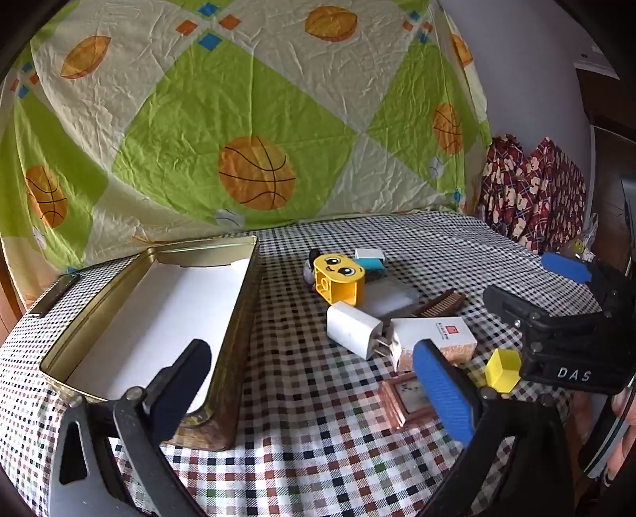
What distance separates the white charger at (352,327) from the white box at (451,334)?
Roughly 3.6 in.

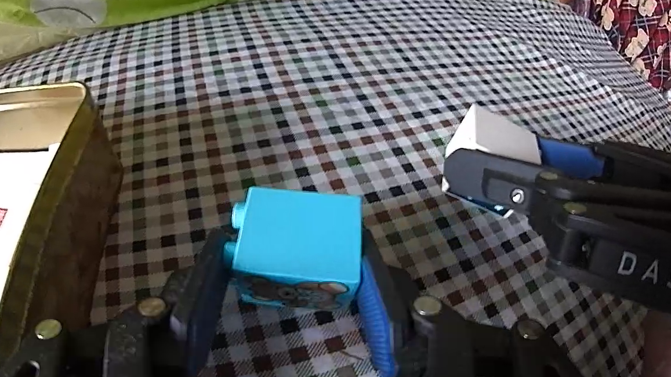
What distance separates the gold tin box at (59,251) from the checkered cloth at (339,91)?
Roughly 7.1 in.

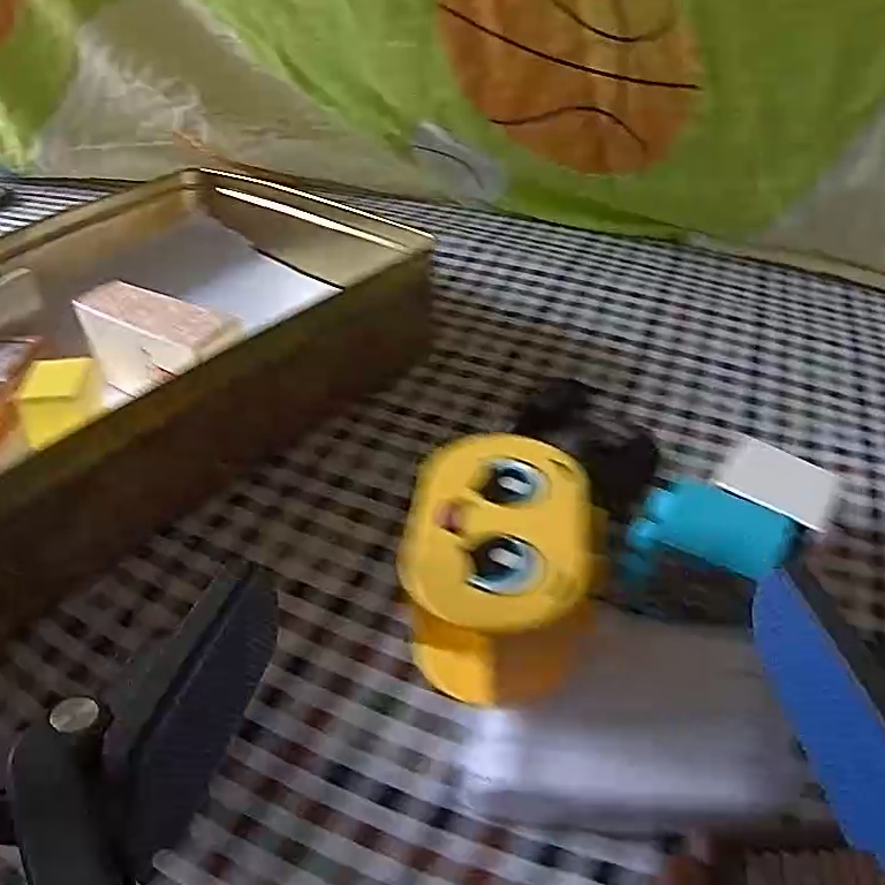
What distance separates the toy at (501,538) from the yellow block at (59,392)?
Roughly 6.9 in.

